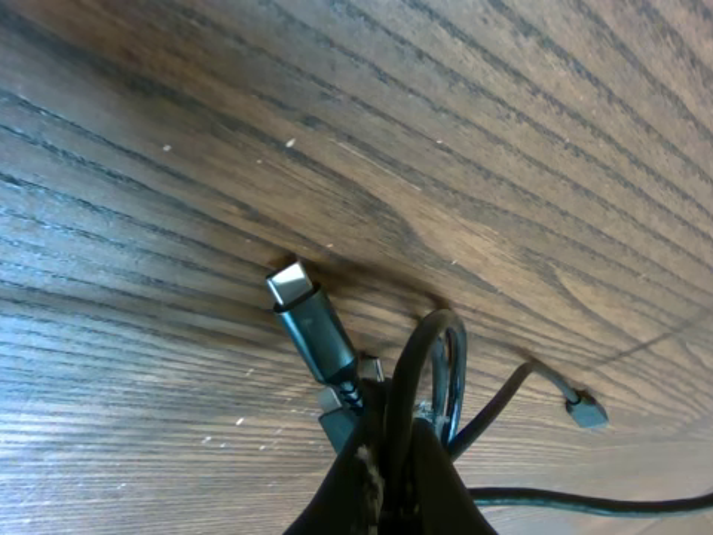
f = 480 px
**How far off is pixel 129,366 from whoever took this picture?
(A) 0.110 metres
(B) 0.070 metres**
A

**How far off is pixel 369,83 from whoever took this picture?
(A) 0.081 metres
(B) 0.041 metres**
A

**How far off is pixel 632,339 from whoever took this picture?
(A) 0.192 metres
(B) 0.269 metres
(C) 0.378 metres**
A

**How far off is pixel 453,387 from whoever took this picture?
(A) 0.232 metres
(B) 0.139 metres**
B

**How far off is pixel 449,336 from whoever took this picture?
(A) 0.130 metres
(B) 0.437 metres
(C) 0.238 metres
(D) 0.071 metres**
A

